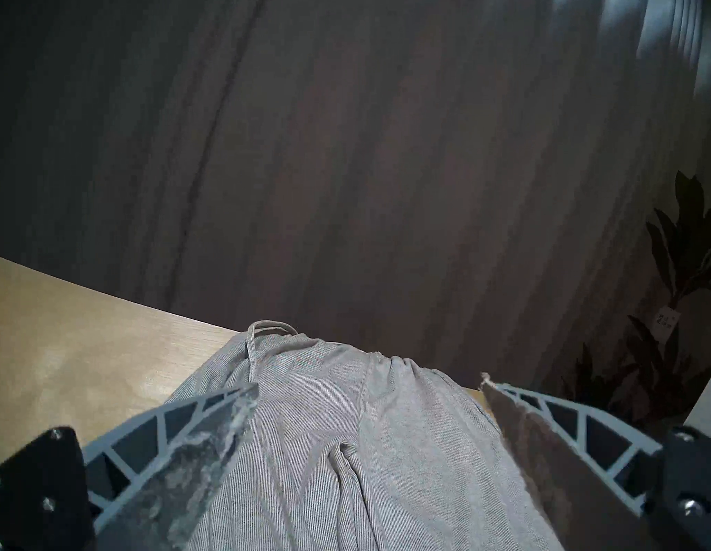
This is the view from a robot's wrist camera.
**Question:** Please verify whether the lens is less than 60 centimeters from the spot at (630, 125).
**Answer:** no

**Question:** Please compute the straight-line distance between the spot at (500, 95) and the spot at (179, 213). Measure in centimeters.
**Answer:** My estimate is 108 centimeters.

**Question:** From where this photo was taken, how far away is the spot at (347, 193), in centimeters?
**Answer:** It's about 107 centimeters away.

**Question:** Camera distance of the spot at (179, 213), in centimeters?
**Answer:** Maybe 102 centimeters.

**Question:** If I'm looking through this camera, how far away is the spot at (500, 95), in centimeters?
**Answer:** The depth is 104 centimeters.

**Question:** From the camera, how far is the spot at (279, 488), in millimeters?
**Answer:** 244 millimeters or so.

